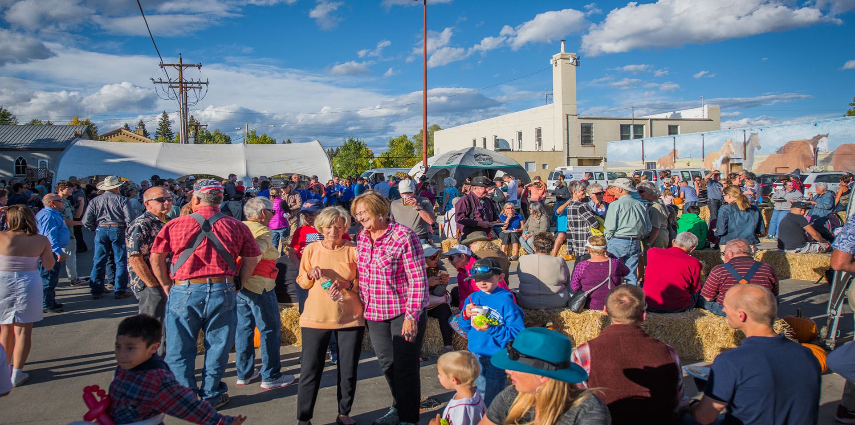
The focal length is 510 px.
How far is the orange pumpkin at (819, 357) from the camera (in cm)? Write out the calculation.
Edges: (802, 343), (824, 372)
Real span ≈ 30.9 cm
Span in pixels = √((824 - 802)² + (372 - 343)²) = 36 px
Depth = focal length · real span / span in pixels = 510 · 30.9 / 36 = 437.8 cm
